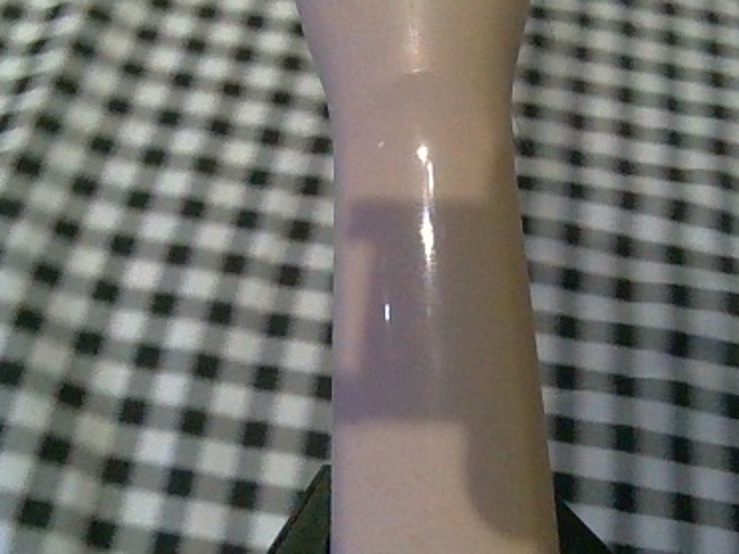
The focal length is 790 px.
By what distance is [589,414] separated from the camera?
0.273 meters

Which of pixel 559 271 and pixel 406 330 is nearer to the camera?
pixel 406 330

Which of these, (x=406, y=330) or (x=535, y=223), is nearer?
(x=406, y=330)

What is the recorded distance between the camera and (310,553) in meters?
0.079

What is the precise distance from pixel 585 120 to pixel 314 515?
0.287 meters

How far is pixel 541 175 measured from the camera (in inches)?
12.71

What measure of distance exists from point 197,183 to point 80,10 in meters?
0.100

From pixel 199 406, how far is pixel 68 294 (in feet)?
0.201

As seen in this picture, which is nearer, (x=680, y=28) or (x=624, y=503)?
(x=624, y=503)

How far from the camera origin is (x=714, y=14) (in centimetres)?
38.3

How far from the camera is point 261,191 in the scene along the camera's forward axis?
0.303m

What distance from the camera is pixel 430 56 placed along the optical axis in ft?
0.321

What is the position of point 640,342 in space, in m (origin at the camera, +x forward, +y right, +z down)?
(0.289, 0.099, 0.024)

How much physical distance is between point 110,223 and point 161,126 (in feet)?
0.158

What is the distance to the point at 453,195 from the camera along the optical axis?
0.298 ft

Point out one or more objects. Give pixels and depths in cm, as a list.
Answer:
- pink plastic brush handle [422, 229]: 8.9 cm

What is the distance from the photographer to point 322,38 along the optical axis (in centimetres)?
10.7

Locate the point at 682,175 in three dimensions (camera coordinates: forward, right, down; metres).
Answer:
(0.331, 0.129, -0.042)
